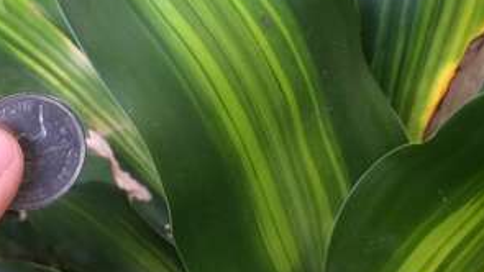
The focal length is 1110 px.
the silver coin long side: 0.025 metres
the silver coin distance from viewpoint: 0.250 metres
